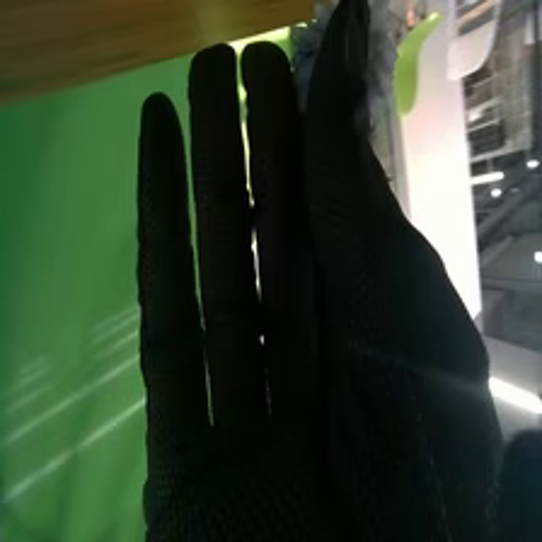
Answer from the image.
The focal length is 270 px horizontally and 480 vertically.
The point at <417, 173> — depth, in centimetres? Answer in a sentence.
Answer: The point at <417, 173> is at a depth of 291.5 cm.
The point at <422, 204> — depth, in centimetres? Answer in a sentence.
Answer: The z-distance from the camera to the point at <422, 204> is 295.8 cm.
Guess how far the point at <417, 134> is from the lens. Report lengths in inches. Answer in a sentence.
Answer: From where the picture was taken, the point at <417, 134> is about 112.2 in away.
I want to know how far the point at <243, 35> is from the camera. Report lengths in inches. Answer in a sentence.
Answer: From the lens, the point at <243, 35> is about 13.5 in away.
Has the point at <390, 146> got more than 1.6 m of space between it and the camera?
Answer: yes
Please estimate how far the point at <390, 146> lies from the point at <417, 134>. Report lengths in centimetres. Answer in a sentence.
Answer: The direct distance between the point at <390, 146> and the point at <417, 134> works out to 26.3 cm.
